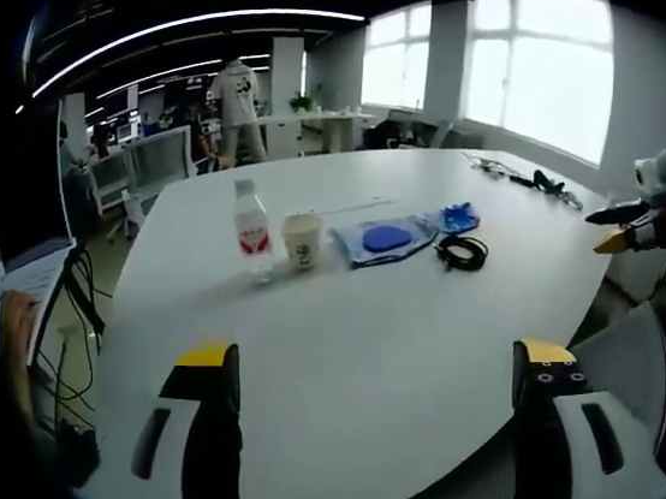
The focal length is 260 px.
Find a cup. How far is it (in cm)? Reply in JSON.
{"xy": [302, 239], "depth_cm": 40.0}
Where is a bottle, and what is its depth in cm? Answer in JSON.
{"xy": [251, 229], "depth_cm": 34.4}
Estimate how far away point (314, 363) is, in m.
0.284
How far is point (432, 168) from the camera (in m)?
1.047
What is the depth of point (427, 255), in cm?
49.8
